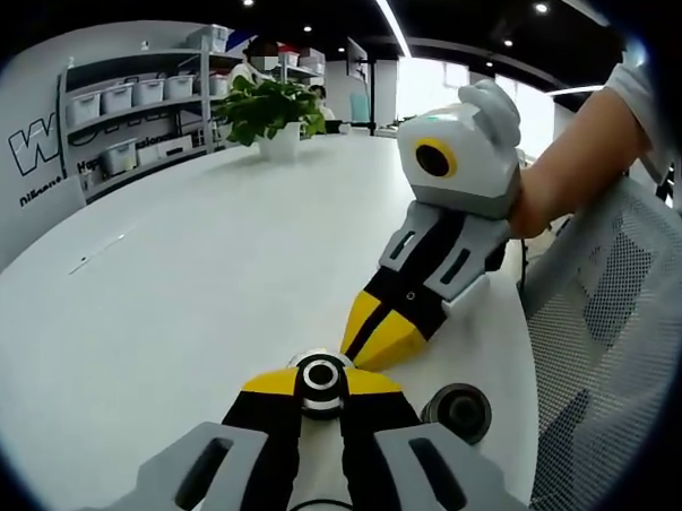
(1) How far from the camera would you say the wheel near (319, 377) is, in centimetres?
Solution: 11.8 centimetres
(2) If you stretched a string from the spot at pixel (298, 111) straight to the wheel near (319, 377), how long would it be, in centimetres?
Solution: 71.7 centimetres
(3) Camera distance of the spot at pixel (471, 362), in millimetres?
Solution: 145 millimetres
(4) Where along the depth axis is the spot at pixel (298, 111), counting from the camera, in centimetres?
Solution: 61.9 centimetres
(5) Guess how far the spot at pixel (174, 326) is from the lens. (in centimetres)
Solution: 15.9 centimetres
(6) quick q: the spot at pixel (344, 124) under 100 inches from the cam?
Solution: Yes
